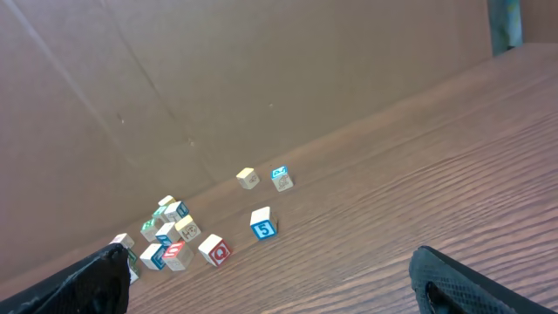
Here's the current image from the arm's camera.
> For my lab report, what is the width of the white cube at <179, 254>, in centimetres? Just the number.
4.0
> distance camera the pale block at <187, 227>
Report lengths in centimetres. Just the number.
48.7
